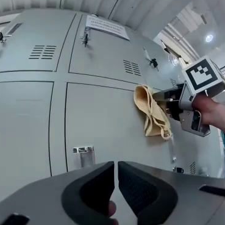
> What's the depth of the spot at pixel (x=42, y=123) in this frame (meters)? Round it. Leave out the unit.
0.15
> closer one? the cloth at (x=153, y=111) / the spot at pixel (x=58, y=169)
spot at pixel (x=58, y=169)
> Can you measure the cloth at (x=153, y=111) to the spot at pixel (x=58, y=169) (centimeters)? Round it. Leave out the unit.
26
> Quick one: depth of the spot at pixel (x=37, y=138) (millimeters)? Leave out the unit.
139
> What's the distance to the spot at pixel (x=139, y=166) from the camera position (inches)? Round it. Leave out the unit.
3
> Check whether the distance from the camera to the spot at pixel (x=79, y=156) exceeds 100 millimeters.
yes
